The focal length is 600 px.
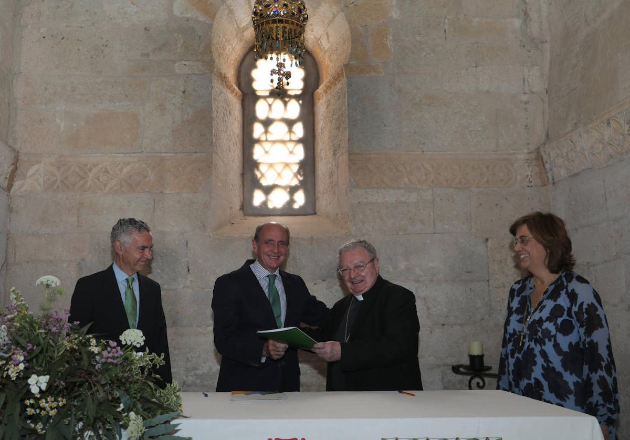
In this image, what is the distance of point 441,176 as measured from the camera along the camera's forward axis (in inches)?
191

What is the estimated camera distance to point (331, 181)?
510 centimetres

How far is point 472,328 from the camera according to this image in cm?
471

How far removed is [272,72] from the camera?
3.75m

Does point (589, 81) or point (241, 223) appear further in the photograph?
point (241, 223)

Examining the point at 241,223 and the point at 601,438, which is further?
the point at 241,223

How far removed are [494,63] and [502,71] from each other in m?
0.09

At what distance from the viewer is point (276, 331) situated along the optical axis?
2662mm

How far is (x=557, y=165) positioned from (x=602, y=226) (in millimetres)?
742

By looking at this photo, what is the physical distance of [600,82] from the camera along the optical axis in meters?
4.11

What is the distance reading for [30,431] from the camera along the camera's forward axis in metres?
1.88

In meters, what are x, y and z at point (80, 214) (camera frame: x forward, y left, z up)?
(4.65, 1.82, 0.04)

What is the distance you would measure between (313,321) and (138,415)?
6.77 feet

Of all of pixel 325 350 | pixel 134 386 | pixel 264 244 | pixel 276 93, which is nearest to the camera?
pixel 134 386

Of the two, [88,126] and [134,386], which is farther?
[88,126]

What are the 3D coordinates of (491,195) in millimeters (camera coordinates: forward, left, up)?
(4863, -1433, 203)

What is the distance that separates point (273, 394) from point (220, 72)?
310cm

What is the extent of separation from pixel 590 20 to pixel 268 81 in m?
2.73

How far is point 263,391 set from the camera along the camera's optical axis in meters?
2.87

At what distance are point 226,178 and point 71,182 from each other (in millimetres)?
1210

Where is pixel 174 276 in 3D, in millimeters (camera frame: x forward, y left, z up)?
(4629, 1087, -441)

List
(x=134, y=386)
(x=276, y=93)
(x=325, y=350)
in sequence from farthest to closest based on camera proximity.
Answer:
(x=276, y=93)
(x=325, y=350)
(x=134, y=386)

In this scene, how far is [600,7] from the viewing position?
4.18m
